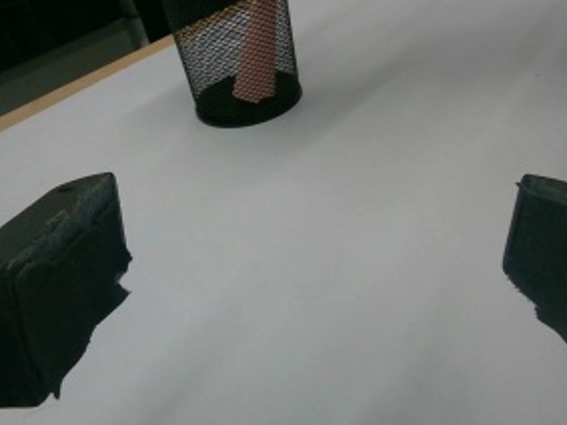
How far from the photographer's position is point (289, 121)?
1.017 ft

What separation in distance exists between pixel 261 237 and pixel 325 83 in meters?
0.179

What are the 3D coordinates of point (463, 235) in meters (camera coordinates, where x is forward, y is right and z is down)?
(0.199, 0.083, 0.011)

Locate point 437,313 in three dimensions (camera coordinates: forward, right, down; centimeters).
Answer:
(16.9, 6.0, 3.9)

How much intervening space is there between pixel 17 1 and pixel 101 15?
0.301 metres

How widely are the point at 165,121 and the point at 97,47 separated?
5.513ft

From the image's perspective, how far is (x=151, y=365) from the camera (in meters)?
0.172

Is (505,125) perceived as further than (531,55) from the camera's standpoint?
No

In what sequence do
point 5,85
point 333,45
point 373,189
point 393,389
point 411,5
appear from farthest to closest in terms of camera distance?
point 5,85, point 411,5, point 333,45, point 373,189, point 393,389

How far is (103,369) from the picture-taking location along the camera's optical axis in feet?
0.572

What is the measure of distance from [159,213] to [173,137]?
0.090 meters

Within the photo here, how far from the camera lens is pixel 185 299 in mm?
196

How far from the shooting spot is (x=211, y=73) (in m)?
0.286

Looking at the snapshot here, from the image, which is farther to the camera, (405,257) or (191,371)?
(405,257)

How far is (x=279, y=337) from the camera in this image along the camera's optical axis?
0.566ft

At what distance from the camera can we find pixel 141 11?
5.739 feet

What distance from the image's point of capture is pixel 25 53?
1.585 meters
